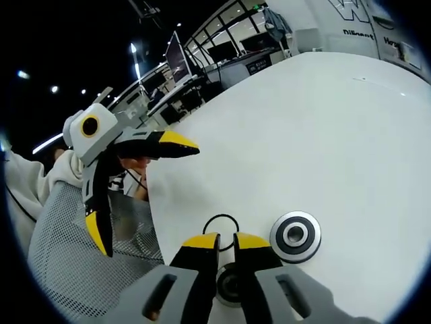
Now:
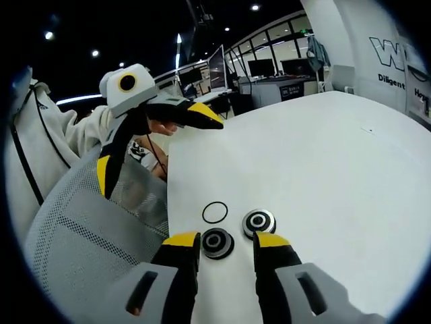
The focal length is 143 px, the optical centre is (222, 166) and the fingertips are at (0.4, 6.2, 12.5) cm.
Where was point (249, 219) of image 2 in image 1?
[281, 233]
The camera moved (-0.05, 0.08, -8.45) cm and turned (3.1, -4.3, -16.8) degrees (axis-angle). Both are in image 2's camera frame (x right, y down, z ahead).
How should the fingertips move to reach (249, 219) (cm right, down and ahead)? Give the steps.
In image 1: (281, 233)
Lens distortion: too large to triangulate
Estimated depth ≈ 17.3 cm
Right of the camera ≈ 3.4 cm
Down from the camera ≈ 6.8 cm
Offset = (right, down, depth) − fingertips = (3.4, 6.8, 17.3) − (0.4, 6.2, 12.5) = (3.0, 0.6, 4.8) cm
Would closing now pinch that exact spot? no
